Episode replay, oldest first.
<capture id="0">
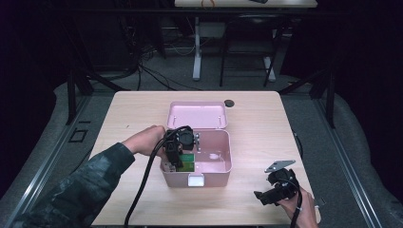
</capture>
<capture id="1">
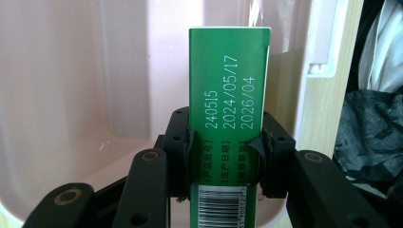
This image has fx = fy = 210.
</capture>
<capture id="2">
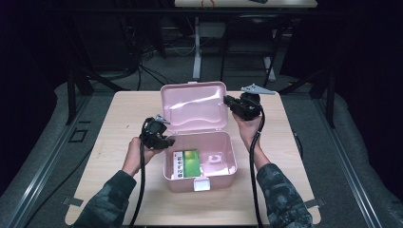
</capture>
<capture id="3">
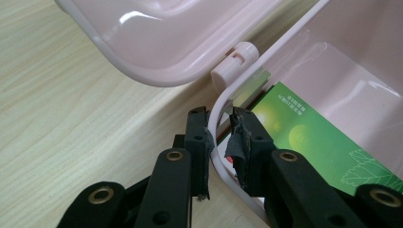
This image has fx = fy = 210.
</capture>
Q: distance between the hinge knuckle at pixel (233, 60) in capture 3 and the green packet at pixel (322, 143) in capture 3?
11.3 centimeters.
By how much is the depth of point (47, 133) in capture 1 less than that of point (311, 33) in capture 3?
9.0 centimeters.
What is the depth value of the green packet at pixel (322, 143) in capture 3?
16.6 centimeters.
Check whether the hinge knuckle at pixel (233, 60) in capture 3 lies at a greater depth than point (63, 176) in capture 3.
No.
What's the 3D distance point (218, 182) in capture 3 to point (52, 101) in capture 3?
18.4 centimeters.
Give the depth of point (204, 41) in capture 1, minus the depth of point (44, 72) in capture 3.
-13.9 centimeters.
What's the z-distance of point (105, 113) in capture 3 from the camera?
20.5 centimeters.
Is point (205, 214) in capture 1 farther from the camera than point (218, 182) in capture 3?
No.
